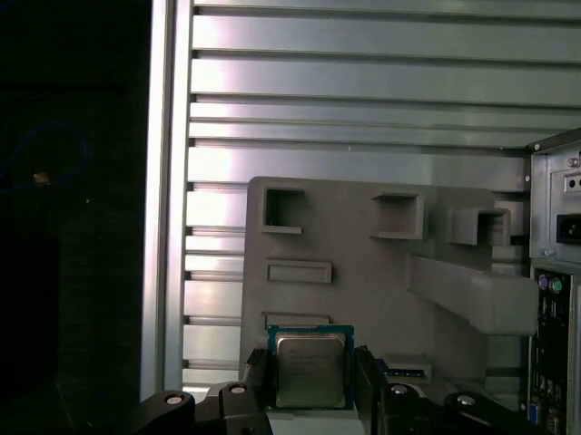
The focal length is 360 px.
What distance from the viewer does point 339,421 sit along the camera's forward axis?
316 millimetres

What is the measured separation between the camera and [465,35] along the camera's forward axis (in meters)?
0.322

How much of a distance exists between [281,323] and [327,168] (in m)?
0.141

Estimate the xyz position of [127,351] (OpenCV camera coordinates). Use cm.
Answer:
(-53.8, 42.6, 117.3)

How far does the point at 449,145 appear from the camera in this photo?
0.322m

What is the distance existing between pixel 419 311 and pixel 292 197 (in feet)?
0.492

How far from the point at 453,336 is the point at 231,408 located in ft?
0.900

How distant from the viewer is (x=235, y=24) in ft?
1.055

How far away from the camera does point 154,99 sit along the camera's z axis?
1.051 ft

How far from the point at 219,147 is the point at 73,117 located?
111.3 cm

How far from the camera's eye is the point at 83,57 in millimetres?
1177

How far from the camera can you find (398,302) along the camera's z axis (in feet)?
1.029

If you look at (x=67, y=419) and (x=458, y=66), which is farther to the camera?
(x=67, y=419)

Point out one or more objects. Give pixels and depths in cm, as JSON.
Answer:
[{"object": "cpu", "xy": [312, 368], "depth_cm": 15.0}]

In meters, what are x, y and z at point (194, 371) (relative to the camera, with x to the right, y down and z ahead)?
(-0.086, 0.134, 0.321)

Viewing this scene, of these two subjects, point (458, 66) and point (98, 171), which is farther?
point (98, 171)

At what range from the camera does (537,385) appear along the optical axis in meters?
0.299
